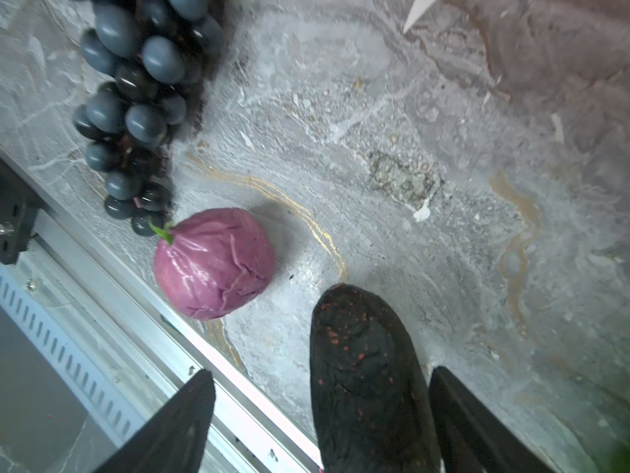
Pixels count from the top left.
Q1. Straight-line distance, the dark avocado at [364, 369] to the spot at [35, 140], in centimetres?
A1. 31.5 centimetres

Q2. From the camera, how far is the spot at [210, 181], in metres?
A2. 0.176 metres

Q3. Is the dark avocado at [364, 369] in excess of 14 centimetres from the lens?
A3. no

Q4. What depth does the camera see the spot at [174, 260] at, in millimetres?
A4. 122 millimetres

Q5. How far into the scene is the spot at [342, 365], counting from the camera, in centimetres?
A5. 10.5 centimetres

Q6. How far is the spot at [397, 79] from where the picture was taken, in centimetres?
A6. 13.3 centimetres

